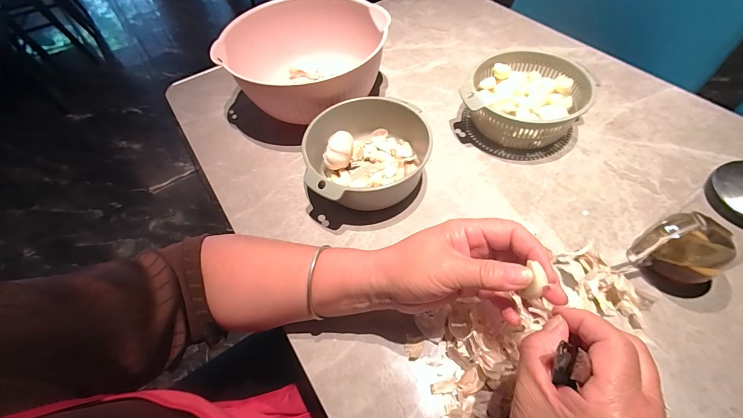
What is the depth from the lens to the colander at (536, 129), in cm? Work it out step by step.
Edge pixels: (459, 92), (596, 92)
Physical span across the view: about 20.3 cm
Span in pixels = 596 - 459 = 137 px
Focal length: about 330 px
Distance = focal length * physical span / span in pixels = 330 * 20.3 / 137 = 48.9 cm
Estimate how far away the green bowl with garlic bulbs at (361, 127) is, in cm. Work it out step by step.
Edge pixels: (301, 145), (432, 145)
Physical span across the view: about 18.0 cm
Span in pixels = 432 - 301 = 131 px
Distance = focal length * physical span / span in pixels = 330 * 18.0 / 131 = 45.3 cm
